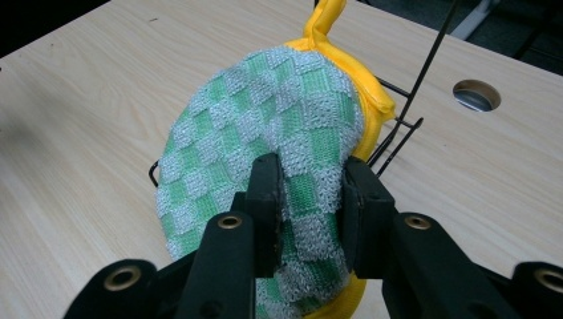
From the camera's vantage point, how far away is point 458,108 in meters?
0.32

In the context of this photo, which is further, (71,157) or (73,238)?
(71,157)

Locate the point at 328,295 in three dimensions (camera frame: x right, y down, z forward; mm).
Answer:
(15, 42, 89)

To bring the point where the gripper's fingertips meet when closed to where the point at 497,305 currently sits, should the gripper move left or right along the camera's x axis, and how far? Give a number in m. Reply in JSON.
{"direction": "right", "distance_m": 0.027}

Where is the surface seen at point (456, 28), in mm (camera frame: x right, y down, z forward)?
(837, -624, 1369)

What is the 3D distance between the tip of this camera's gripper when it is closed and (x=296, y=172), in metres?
0.02

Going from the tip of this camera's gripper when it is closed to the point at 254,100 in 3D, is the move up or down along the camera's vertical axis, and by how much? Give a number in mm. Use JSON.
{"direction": "up", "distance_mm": 33}

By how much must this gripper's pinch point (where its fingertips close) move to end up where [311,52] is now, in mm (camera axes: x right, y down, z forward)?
(3, -49, 3)

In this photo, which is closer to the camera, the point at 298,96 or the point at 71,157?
the point at 298,96

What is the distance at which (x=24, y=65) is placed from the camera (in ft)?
1.34

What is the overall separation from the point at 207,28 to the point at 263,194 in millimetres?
414

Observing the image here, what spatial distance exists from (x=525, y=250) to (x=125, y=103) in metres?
0.43

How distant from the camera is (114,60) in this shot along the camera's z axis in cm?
39.9

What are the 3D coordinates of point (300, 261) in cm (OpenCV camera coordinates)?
(0.6, 3.1, 8.9)

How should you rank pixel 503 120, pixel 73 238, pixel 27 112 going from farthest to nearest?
pixel 27 112, pixel 503 120, pixel 73 238

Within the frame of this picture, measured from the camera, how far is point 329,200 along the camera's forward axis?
8.8cm

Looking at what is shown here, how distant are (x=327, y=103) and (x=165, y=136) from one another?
0.27 m

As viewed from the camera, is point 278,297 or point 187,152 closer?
point 278,297

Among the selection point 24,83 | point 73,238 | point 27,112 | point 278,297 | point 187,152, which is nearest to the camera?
point 278,297

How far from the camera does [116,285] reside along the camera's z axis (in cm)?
5.7

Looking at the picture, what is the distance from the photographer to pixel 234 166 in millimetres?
131

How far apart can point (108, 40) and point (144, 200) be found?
11.34 inches

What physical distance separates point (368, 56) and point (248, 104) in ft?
0.95

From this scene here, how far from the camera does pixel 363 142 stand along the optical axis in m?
0.12

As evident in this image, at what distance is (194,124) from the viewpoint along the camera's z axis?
0.16 metres

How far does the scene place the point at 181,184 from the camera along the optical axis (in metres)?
0.15

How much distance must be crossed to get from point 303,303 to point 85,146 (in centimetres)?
32.8
